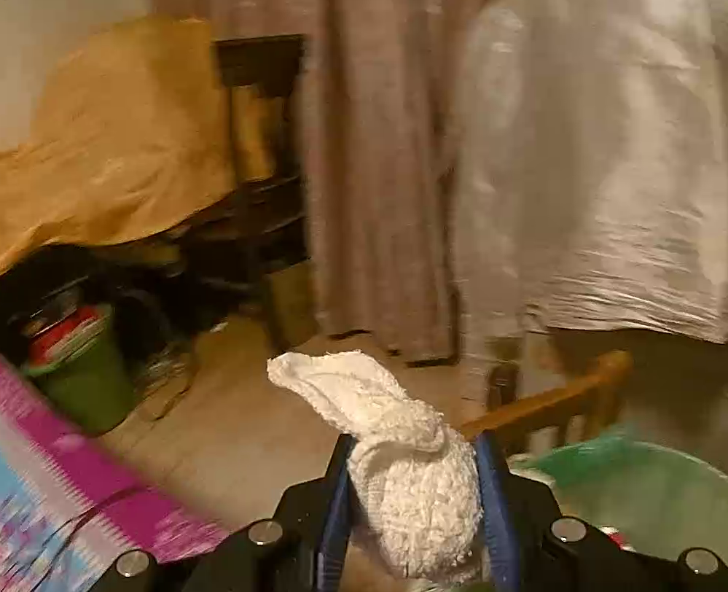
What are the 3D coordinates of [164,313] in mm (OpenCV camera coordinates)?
(-673, 46, 1397)

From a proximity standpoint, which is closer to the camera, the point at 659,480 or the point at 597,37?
the point at 659,480

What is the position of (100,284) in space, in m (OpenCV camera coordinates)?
(-0.854, -0.056, 1.267)

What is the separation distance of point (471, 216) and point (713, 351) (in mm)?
547

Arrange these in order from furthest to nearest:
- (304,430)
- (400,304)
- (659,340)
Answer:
(400,304) > (304,430) > (659,340)

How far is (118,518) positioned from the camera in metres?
0.330

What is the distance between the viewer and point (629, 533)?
31.7cm

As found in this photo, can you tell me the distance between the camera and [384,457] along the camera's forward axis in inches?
4.12

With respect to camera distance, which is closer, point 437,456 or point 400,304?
point 437,456

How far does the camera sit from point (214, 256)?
4.705ft

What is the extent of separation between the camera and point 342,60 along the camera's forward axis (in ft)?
3.643

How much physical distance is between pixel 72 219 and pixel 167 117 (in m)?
0.453

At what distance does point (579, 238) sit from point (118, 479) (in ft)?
1.876

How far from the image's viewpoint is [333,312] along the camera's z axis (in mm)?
1428

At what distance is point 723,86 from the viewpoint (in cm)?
31.1

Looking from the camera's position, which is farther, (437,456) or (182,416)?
(182,416)

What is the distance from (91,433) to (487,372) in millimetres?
1207

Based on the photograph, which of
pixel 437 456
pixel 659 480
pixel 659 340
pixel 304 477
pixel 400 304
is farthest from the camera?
pixel 400 304

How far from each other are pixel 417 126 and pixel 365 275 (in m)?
0.474

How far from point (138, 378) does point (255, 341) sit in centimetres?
44.2

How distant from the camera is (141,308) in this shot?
4.440ft

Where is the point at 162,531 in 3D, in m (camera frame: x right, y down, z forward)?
(-0.182, 0.196, 0.322)

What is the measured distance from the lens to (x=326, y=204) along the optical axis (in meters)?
1.280
